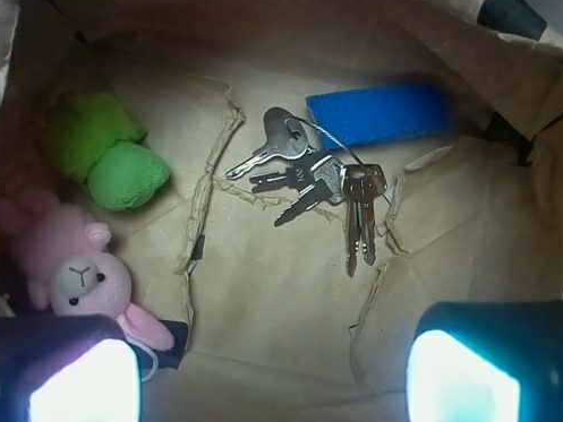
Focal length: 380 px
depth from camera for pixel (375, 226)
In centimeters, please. ~21.1 cm
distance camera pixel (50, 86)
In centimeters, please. ~18.1 cm
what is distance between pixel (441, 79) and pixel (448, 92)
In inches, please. ~0.3 in
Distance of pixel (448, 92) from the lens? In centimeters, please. ~20.4 cm
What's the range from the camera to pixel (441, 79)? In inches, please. ~8.0 in
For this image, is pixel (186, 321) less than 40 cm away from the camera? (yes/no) Yes
